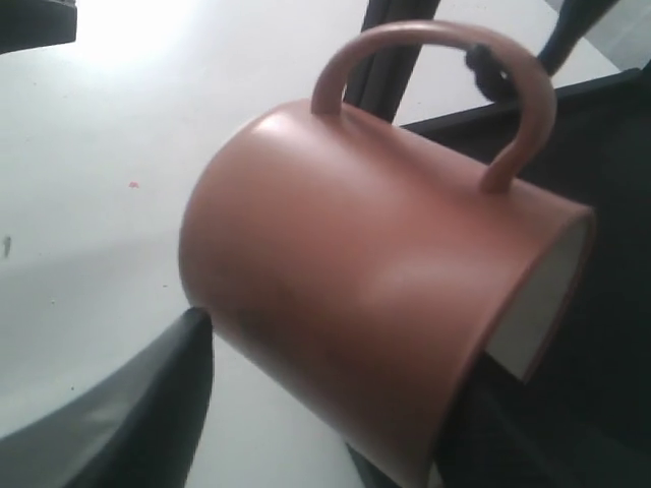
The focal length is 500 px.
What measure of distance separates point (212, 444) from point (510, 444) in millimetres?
264

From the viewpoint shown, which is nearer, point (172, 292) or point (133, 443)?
point (133, 443)

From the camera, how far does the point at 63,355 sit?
320mm

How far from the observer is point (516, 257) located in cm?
10.0

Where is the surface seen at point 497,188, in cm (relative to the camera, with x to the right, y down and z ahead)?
(3.9, -0.8, 11.3)

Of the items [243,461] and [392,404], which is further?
[243,461]

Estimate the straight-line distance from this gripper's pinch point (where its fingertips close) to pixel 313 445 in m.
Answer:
0.22

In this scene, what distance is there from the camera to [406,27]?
0.13 metres

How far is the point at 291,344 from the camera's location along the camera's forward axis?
0.380 feet

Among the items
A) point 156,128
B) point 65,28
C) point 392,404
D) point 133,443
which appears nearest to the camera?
point 133,443

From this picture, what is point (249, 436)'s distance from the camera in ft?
1.01

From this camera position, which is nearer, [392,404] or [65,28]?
[392,404]

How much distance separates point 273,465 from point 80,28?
0.45 meters

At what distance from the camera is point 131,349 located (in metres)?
0.33

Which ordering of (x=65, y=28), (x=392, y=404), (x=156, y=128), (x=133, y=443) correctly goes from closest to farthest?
(x=133, y=443), (x=392, y=404), (x=65, y=28), (x=156, y=128)

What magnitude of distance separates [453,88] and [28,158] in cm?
40.8

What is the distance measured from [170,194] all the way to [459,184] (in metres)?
0.33

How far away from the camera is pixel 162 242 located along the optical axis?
37.7 cm

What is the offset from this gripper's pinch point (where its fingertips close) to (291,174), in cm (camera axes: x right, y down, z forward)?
(-0.7, -4.4, 0.1)

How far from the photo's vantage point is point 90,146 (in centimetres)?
42.1

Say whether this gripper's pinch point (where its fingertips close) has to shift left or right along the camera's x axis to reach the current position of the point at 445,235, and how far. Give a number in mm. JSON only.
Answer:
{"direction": "right", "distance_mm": 26}

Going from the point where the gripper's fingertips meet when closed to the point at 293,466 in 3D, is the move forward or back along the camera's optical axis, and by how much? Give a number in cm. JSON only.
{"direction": "forward", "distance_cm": 18.5}

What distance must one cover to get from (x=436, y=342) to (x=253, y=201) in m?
0.05

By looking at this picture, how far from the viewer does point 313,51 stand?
1.778 ft

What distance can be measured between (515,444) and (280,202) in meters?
0.07

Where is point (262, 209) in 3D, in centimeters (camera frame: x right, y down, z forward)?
(-1.5, -0.3, 12.0)

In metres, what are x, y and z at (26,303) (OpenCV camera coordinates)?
(-0.197, 0.053, 0.336)
